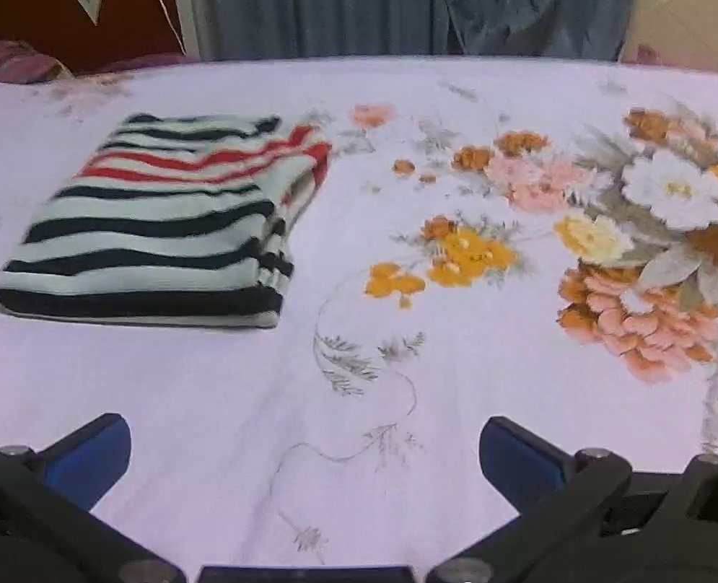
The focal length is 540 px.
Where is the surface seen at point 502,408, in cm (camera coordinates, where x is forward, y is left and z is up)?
(28.1, -7.9, -6.3)

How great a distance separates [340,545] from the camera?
226mm

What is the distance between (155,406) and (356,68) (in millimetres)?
598

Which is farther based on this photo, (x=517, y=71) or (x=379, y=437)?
(x=517, y=71)

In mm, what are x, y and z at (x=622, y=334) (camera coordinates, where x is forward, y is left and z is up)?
(323, -174, -28)

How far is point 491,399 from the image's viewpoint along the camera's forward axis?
28.6cm

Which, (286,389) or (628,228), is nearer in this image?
(286,389)

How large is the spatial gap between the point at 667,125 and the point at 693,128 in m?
0.04

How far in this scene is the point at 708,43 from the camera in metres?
1.55

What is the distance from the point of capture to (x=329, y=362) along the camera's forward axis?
1.020 ft

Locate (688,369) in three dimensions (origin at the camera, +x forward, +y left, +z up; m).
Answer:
(0.300, -0.216, -0.050)

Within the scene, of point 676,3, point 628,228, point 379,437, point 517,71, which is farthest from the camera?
point 676,3

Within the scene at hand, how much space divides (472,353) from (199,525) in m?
0.18

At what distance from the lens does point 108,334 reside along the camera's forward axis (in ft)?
1.09

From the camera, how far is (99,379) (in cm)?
30.2

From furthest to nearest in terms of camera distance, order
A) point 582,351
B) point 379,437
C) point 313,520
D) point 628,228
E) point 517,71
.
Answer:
point 517,71
point 628,228
point 582,351
point 379,437
point 313,520

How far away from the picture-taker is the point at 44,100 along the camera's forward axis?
0.72 m

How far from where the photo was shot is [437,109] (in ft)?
1.98

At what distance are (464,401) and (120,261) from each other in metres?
0.24

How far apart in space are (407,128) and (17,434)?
1.545 feet

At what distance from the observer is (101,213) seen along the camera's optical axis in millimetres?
376

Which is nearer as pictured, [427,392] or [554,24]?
[427,392]

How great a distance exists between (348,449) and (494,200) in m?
0.27
